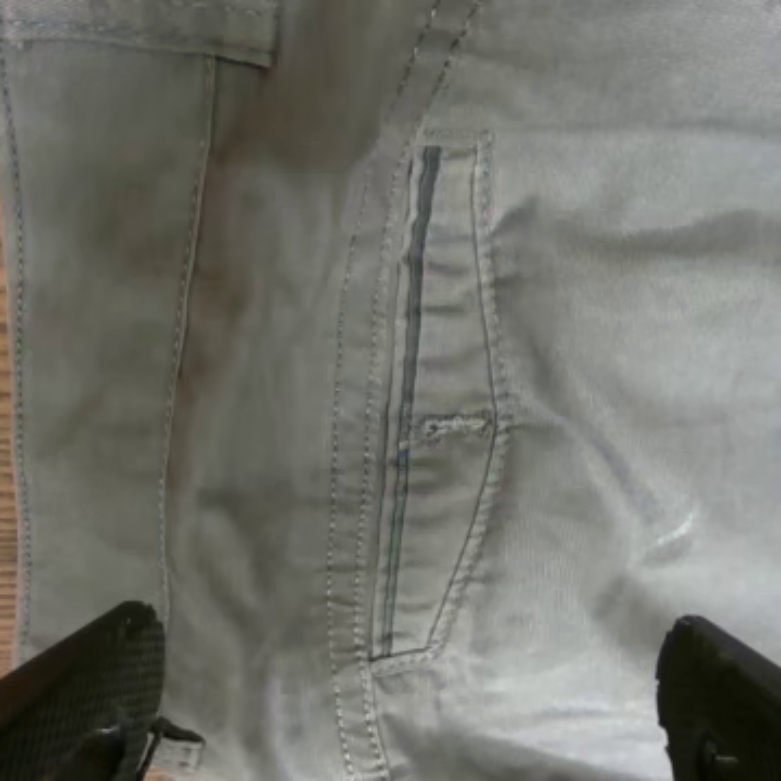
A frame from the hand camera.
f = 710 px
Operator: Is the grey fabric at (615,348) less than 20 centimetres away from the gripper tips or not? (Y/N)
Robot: Y.
